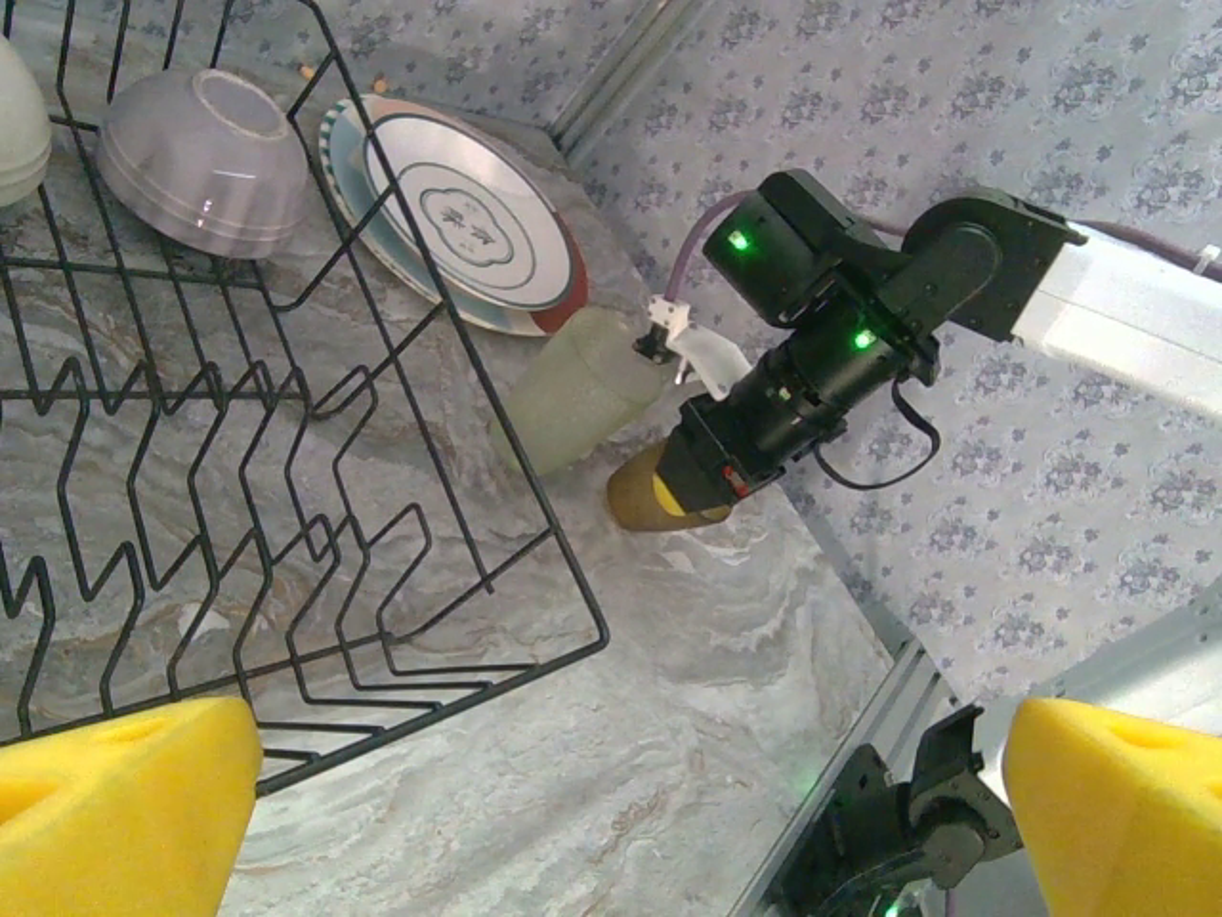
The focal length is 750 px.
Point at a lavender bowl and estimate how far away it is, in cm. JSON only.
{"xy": [201, 163], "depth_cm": 39.9}
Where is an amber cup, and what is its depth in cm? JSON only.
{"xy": [634, 491], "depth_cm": 55.5}
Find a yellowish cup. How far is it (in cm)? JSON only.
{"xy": [583, 383], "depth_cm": 47.7}
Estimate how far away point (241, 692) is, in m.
0.343
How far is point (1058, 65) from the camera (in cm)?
66.0
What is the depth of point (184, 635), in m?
0.340
